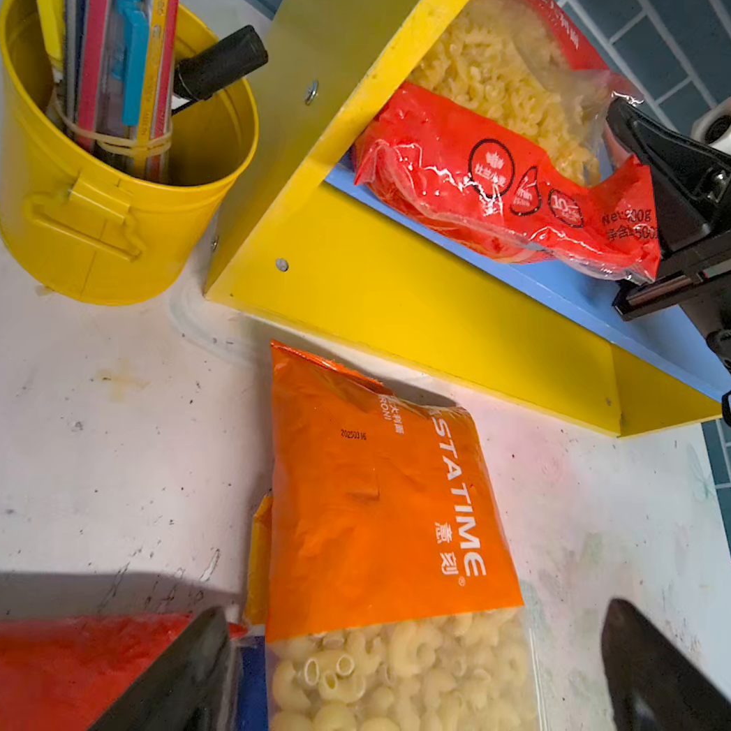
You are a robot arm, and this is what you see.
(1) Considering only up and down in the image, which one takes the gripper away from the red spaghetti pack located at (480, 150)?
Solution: down
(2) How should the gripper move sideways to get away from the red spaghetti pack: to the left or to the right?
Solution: left
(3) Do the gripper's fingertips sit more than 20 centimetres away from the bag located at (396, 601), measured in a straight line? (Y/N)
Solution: N
